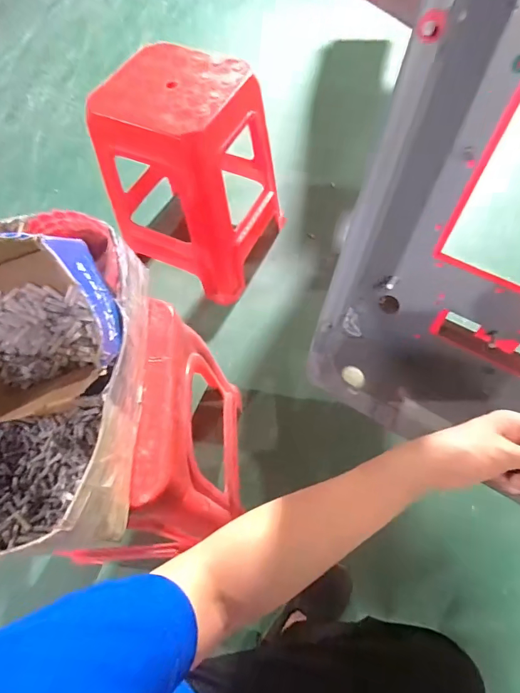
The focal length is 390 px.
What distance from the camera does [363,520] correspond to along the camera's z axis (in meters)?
0.33

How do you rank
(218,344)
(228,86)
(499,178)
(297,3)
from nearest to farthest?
(228,86)
(218,344)
(499,178)
(297,3)

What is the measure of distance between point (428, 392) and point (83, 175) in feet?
5.14

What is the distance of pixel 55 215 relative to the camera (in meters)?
0.45

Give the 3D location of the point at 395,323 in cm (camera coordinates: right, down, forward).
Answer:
(16.5, -2.8, 47.8)

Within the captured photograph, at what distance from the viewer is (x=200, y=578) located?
290mm

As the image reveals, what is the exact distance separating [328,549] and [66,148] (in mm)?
1770

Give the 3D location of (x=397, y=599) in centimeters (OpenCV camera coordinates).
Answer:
(27.7, 50.9, 79.0)

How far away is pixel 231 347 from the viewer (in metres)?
1.03

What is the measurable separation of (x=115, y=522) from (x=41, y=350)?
197mm

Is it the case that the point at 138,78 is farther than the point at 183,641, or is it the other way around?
the point at 138,78

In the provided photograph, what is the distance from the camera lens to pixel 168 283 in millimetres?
1173

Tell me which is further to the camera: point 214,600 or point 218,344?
point 218,344

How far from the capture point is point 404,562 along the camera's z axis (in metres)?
0.81

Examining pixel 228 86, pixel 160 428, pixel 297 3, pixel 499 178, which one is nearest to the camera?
pixel 160 428

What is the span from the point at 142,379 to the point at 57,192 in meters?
1.29

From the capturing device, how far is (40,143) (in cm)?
155.0

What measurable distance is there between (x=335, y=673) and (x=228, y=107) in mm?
949

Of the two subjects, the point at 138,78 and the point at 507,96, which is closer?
the point at 507,96

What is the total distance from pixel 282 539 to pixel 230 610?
6.3cm

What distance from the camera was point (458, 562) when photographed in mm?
817

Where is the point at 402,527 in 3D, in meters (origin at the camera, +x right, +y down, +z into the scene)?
(0.303, 0.384, 0.834)

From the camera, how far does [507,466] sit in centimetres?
31.1
